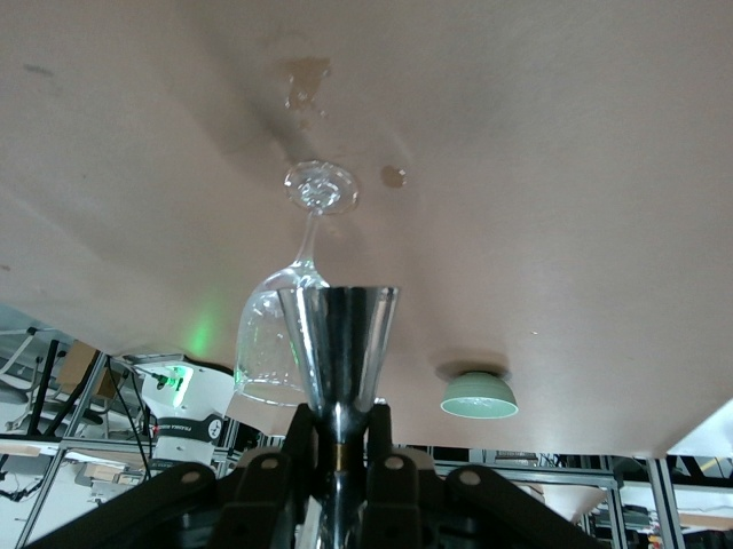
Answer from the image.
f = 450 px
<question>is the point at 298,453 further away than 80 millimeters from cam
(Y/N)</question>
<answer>Y</answer>
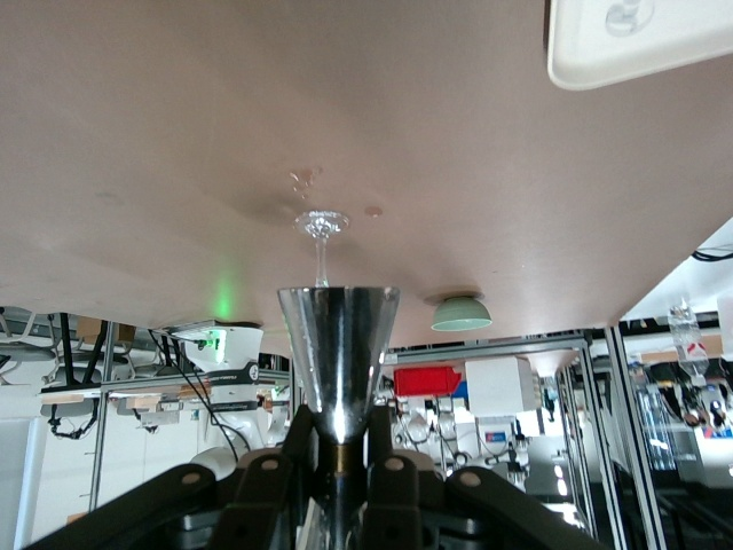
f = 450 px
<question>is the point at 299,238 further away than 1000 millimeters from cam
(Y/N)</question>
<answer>N</answer>
